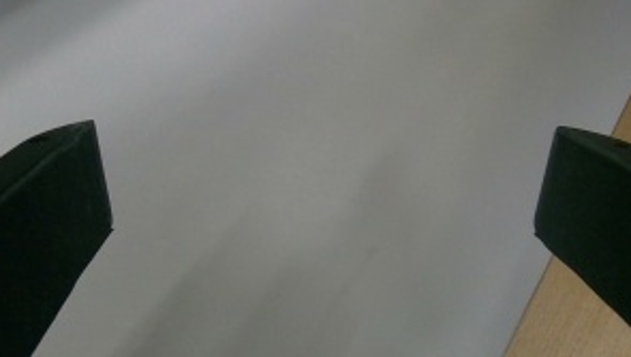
1. Relative to the camera, is the spot at (473, 99) farther off than the spot at (452, 214)?
a. Yes
b. No
a
2. What's the distance to the spot at (165, 99) from the camera position?
a. 33 cm
b. 16 cm
b
3. How far does the spot at (206, 244) lie from the point of view of this shot?
a. 14 cm
b. 24 cm
c. 42 cm
a
4. Of the spot at (116, 54) and the spot at (86, 212), which sits deeper in the scene?
a. the spot at (116, 54)
b. the spot at (86, 212)
a
